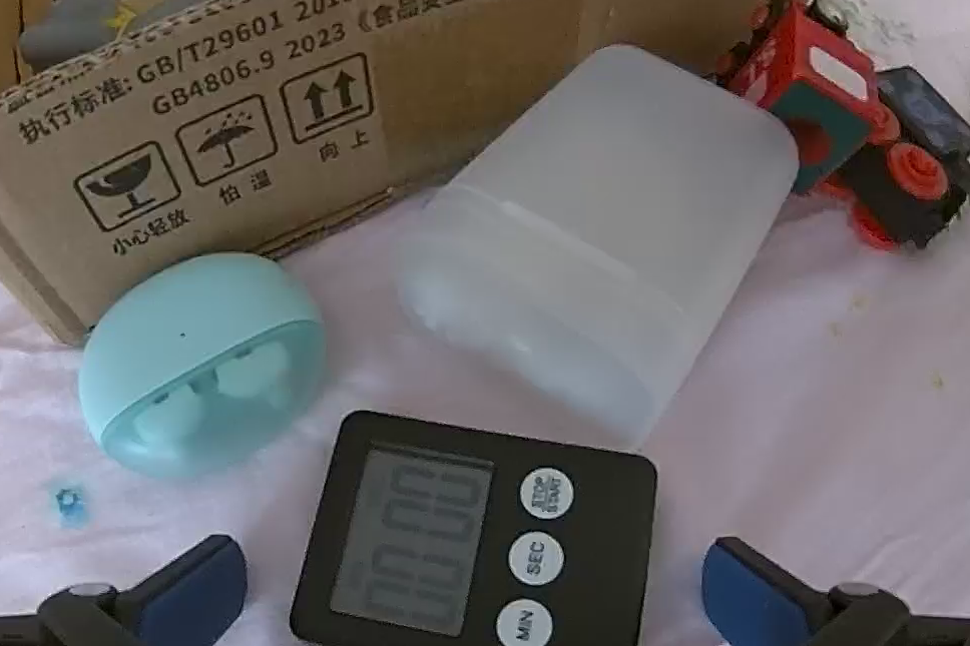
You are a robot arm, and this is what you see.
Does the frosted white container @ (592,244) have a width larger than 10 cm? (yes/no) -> No
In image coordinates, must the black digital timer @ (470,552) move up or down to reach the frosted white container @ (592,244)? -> Up
